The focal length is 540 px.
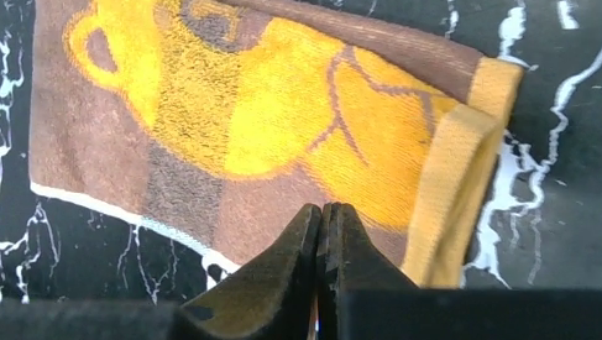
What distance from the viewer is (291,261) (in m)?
0.097

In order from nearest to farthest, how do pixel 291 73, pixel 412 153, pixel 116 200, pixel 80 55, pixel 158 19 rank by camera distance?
pixel 412 153 → pixel 291 73 → pixel 158 19 → pixel 80 55 → pixel 116 200

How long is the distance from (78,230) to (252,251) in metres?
0.152

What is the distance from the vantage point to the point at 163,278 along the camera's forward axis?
0.331m

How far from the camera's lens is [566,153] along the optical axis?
0.644ft

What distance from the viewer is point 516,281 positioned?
0.219 meters

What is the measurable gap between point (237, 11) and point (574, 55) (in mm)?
137

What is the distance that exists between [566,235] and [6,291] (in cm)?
39.7

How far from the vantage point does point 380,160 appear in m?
0.211

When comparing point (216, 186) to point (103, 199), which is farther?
point (103, 199)

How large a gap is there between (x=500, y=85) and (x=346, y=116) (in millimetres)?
62

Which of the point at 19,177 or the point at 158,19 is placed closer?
the point at 158,19

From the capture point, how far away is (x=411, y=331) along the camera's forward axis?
33 mm

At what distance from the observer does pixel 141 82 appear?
0.278 meters

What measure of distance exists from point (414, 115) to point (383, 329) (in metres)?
0.168

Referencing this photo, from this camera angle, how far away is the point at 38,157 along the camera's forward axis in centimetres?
33.8

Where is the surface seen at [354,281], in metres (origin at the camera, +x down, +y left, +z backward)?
(0.018, -0.009, -0.088)

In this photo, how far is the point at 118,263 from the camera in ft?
1.146

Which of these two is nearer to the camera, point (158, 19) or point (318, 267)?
point (318, 267)

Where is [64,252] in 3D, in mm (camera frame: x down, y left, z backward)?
(55, 156, -374)

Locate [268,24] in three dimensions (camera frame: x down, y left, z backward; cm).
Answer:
(-6.1, 1.3, -22.5)

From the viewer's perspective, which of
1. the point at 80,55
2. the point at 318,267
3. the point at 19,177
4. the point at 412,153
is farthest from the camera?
the point at 19,177

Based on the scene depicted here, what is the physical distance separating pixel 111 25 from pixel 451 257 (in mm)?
197
